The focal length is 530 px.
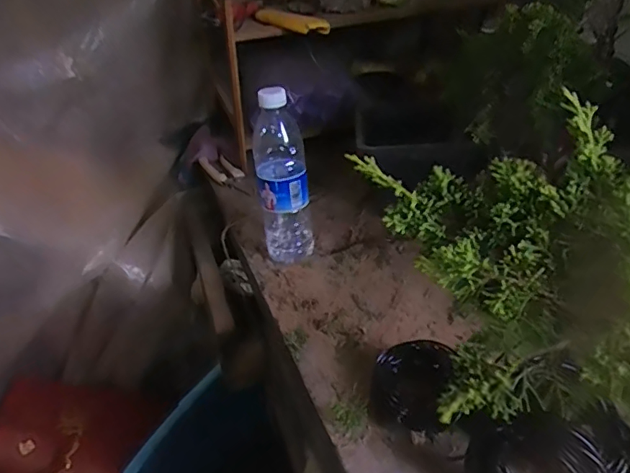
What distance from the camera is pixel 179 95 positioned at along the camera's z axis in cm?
104.2

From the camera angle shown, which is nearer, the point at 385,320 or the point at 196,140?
the point at 385,320

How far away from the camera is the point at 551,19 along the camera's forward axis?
468 mm

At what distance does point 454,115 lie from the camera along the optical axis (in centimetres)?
77.1

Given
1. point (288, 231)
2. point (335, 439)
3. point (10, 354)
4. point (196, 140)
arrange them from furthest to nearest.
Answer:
point (196, 140), point (10, 354), point (288, 231), point (335, 439)

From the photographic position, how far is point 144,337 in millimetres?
899

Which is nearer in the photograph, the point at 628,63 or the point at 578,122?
the point at 578,122

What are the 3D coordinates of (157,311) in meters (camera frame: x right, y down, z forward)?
(-0.262, 0.125, 0.872)

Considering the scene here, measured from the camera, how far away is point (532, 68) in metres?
0.504

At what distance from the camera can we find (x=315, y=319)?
57.2 centimetres

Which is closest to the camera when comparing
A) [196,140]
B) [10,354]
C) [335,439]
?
[335,439]

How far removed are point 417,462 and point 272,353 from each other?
28.9 centimetres

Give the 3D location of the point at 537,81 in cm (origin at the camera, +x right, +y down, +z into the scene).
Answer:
(21.3, -14.9, 50.4)

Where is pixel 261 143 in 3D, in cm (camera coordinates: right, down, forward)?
(-6.2, -10.8, 61.4)

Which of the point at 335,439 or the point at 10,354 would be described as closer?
the point at 335,439

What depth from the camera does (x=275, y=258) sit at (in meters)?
0.668

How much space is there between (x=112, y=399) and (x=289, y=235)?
20.35 inches

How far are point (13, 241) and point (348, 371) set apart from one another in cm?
45.2

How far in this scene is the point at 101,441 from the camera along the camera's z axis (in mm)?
956

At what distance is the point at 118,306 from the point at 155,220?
14.9cm

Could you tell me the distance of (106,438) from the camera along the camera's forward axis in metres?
0.960

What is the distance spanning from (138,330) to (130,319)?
3.3 cm

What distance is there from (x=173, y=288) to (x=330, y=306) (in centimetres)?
35.4
